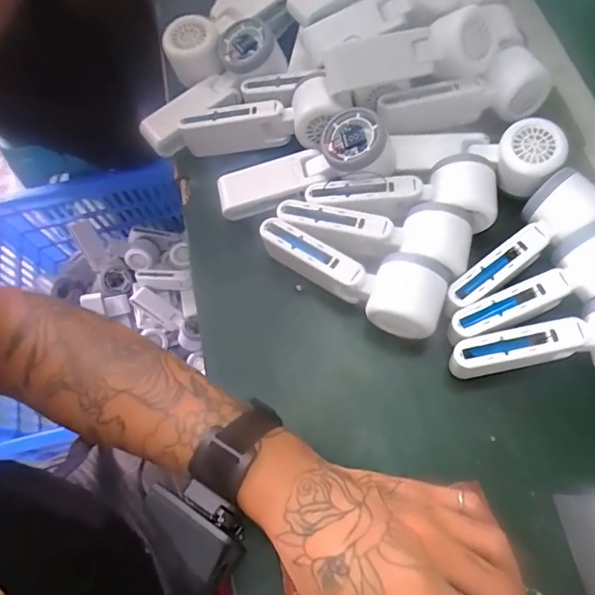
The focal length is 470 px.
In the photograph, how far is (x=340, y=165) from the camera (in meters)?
0.405

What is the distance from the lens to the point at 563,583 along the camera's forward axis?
0.323 m

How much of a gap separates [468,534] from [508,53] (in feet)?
1.319

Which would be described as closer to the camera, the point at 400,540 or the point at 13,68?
the point at 400,540

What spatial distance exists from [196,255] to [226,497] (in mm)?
248

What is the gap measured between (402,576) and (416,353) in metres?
0.186

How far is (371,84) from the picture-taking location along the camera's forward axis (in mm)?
431

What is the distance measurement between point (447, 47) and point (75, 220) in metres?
0.757

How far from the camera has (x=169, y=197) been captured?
36.07 inches

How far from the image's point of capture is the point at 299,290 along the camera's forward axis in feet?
1.409

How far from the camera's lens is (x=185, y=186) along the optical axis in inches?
18.31

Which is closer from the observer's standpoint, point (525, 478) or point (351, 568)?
point (351, 568)

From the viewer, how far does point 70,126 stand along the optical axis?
30.16 inches

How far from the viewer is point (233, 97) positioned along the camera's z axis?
465 millimetres

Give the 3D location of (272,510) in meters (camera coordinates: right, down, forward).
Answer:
(-0.014, 0.125, 0.280)

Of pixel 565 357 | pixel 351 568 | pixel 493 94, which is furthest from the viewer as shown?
pixel 493 94

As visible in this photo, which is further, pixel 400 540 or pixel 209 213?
pixel 209 213

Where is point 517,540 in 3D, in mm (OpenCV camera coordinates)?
(163, 180, 338)

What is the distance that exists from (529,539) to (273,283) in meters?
0.292

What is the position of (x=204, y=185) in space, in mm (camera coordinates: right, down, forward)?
(-93, -114, 488)

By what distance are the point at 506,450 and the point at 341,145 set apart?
0.286 meters

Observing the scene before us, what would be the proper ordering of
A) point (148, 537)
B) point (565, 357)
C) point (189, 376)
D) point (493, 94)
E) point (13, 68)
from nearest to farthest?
1. point (189, 376)
2. point (565, 357)
3. point (493, 94)
4. point (148, 537)
5. point (13, 68)

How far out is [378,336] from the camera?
0.403 m
